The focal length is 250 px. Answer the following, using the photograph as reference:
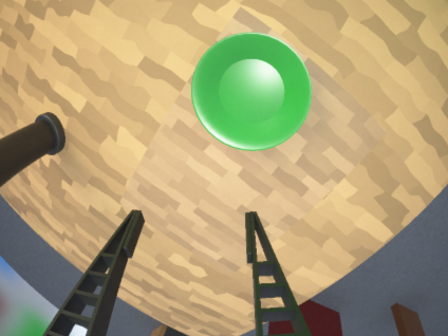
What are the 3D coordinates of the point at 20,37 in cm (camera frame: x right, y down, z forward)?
(-44.9, -27.2, 35.1)

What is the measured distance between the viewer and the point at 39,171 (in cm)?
49.4

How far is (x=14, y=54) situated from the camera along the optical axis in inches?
14.63

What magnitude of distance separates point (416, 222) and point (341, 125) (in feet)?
4.372

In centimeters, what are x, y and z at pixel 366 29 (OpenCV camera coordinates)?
(18.7, -18.5, 25.2)

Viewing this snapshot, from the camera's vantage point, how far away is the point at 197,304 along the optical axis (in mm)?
576

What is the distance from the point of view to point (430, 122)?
27.9 cm

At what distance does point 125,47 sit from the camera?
329mm

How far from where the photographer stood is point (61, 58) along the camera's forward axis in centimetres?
35.6

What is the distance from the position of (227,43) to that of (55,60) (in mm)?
338

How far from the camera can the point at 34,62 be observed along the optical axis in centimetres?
37.1

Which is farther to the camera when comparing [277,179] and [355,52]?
[277,179]

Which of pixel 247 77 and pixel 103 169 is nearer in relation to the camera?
pixel 247 77

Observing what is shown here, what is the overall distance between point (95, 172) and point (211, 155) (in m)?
0.250

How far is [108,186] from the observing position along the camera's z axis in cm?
45.4

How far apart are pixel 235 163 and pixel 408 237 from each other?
4.748ft

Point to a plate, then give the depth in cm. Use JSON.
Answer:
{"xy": [252, 91], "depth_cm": 32.0}
